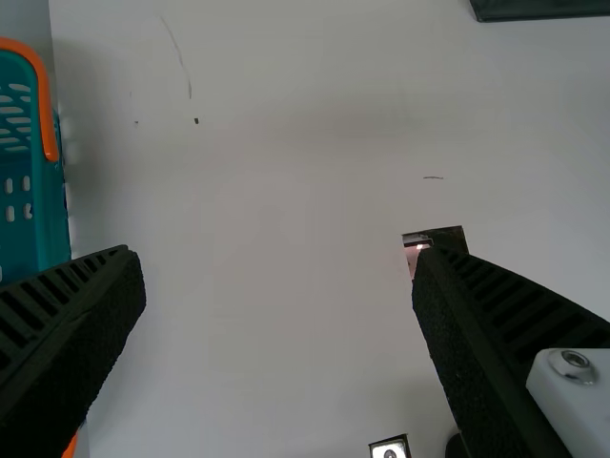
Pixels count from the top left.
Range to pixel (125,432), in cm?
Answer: 31.0
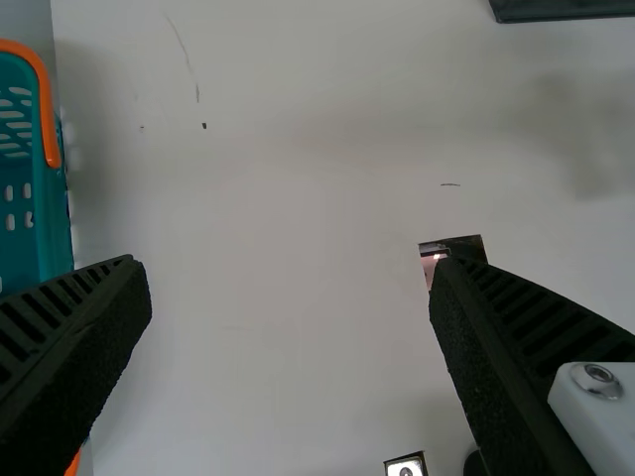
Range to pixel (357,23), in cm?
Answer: 43.1
